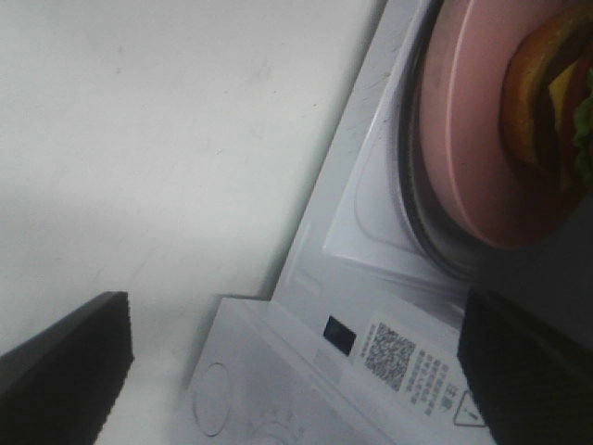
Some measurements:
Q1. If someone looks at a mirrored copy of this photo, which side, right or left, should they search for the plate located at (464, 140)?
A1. left

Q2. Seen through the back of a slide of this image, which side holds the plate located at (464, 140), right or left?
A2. left

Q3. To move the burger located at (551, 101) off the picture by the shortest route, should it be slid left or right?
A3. right

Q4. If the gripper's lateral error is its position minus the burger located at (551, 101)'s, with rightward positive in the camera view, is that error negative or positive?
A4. negative

